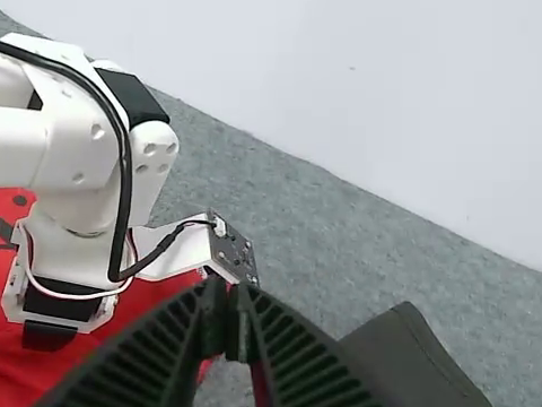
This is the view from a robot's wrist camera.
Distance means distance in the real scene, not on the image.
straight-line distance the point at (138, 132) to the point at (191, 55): 41 centimeters
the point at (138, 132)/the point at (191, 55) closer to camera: The point at (138, 132)
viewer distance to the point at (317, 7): 53 centimeters
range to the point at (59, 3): 56 centimeters
